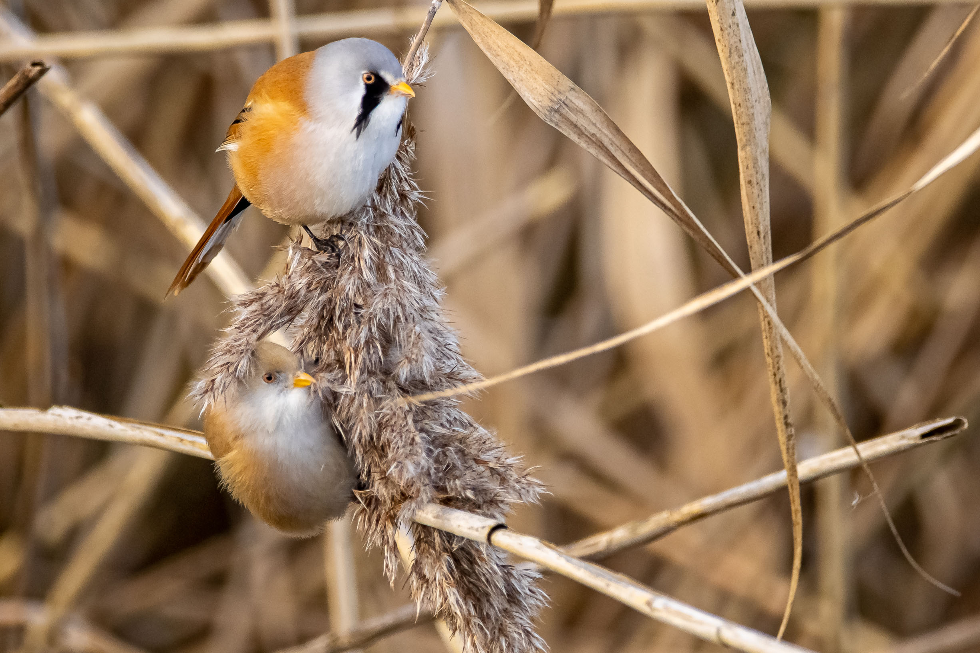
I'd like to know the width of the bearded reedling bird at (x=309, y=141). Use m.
0.058 meters
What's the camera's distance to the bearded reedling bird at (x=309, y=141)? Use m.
0.435 meters
